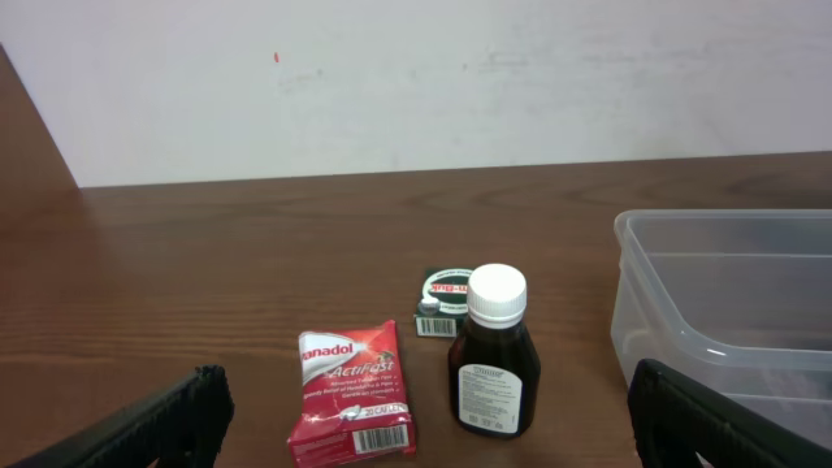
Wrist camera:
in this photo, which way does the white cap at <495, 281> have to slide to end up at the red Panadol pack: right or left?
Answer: Left
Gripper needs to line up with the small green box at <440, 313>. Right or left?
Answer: Right
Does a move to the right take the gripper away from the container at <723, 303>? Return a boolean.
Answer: False
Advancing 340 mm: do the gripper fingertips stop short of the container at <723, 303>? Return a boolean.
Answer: False
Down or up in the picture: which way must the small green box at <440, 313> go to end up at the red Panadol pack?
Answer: Down
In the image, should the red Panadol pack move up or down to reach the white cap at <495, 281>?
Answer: Up
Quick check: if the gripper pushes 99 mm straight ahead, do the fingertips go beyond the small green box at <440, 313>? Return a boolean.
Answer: False
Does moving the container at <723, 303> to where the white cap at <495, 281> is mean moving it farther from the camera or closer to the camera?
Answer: Closer
